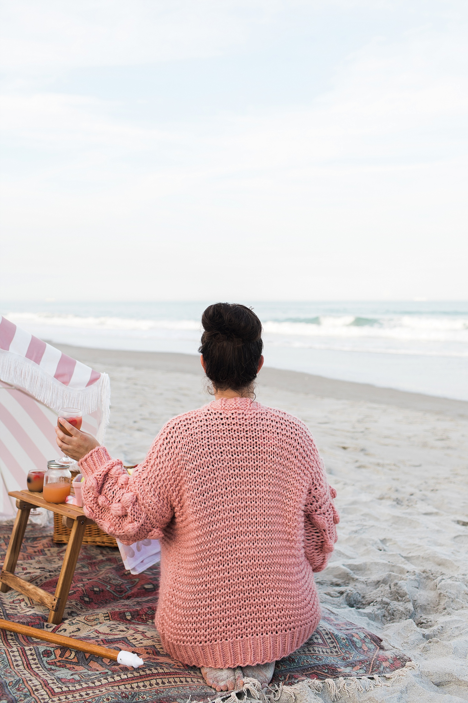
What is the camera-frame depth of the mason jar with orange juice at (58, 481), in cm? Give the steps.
Edges: (55, 459), (51, 502)
True size parallel to the image plane ≈ 21.2 cm
Apparent size = √((55 - 51)² + (502 - 459)²) = 43 px
Focal length ≈ 500 px
Depth = focal length × true size / apparent size = 500 × 21.2 / 43 = 246.5 cm
